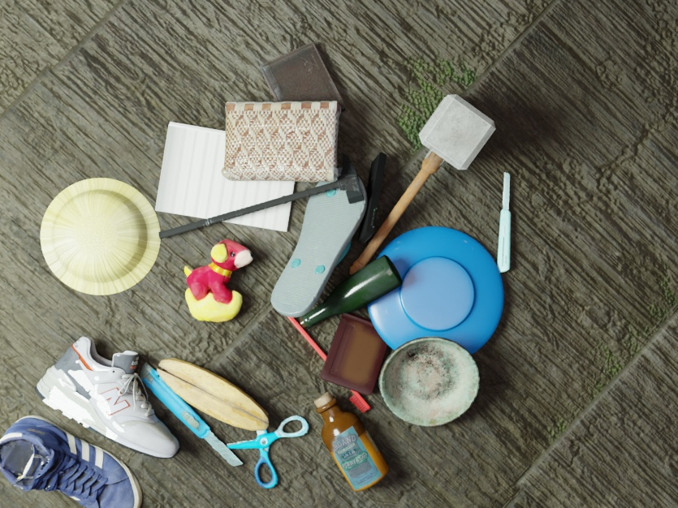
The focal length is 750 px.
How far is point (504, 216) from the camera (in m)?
1.214
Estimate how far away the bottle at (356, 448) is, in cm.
117.1
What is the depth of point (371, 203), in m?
1.159
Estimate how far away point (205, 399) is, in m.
1.142
